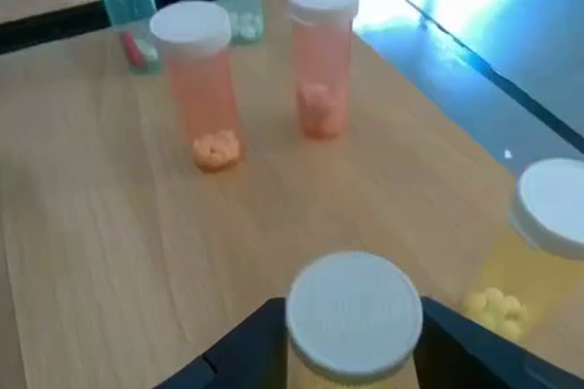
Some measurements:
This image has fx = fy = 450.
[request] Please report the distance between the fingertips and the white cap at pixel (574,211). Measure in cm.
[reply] 5.4 centimetres
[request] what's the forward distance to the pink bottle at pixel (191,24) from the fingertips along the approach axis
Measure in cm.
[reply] 6.7 centimetres
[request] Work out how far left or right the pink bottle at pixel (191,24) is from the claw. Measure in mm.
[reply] 51 millimetres left
